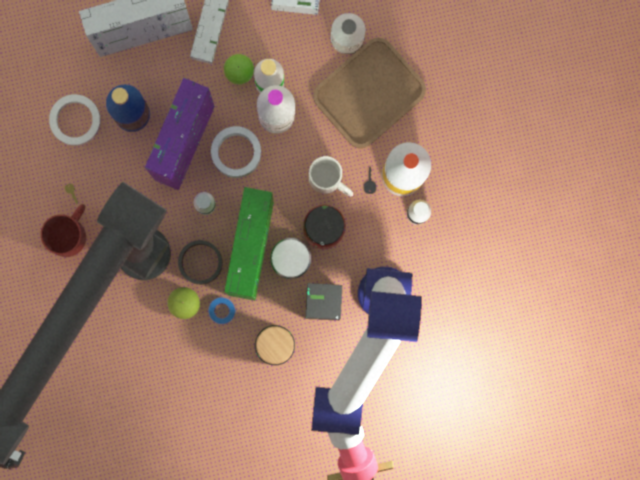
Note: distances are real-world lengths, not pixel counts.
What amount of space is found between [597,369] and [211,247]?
0.845 m

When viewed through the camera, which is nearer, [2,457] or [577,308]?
[2,457]

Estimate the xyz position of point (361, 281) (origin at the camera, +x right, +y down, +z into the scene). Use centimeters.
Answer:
(8.6, 8.6, 410.6)

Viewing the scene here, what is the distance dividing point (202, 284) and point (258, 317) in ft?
0.445

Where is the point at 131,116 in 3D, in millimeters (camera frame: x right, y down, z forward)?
(-376, -247, 3952)

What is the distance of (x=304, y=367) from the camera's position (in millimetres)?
4127

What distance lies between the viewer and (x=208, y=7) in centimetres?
413.1

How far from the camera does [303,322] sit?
413.2cm

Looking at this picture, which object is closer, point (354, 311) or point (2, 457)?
point (2, 457)

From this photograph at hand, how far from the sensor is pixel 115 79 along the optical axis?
4.156 meters

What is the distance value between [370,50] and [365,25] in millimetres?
55

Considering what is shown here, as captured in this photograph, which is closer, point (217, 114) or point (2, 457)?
point (2, 457)

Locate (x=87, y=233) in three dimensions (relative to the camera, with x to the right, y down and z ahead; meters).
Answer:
(-0.486, -0.014, 4.137)

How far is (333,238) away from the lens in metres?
4.028

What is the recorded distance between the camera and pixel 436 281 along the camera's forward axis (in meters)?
4.141

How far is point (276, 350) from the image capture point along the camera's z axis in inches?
157.70

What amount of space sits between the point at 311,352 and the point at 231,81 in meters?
0.589

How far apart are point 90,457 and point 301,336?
19.88 inches

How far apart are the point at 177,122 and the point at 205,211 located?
275 millimetres

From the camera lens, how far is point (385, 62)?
13.658 feet

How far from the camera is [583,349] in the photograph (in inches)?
162.89
